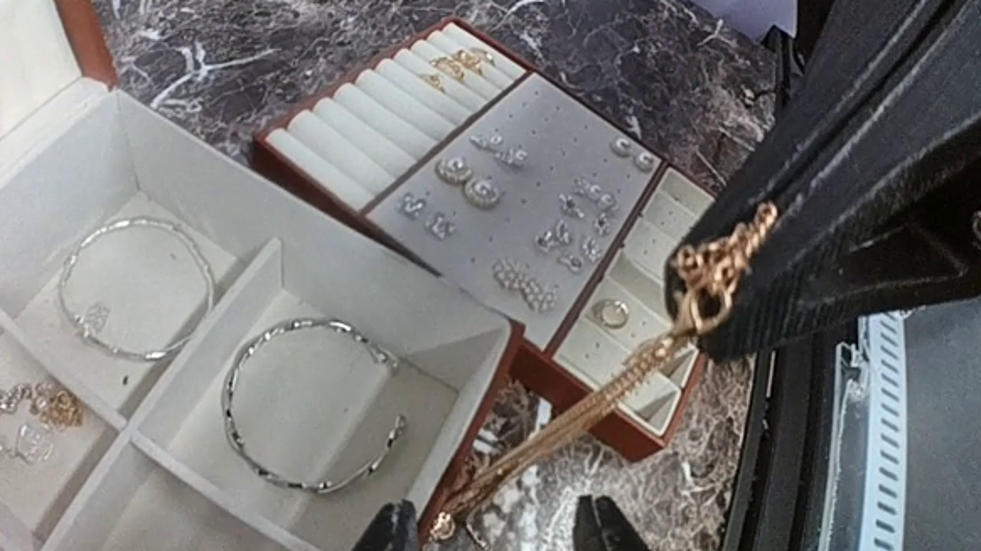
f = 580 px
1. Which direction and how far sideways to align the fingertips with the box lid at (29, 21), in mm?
161mm to the left.
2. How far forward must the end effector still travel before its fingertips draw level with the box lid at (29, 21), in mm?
Roughly 101mm.
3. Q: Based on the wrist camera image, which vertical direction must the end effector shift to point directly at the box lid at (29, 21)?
Up.
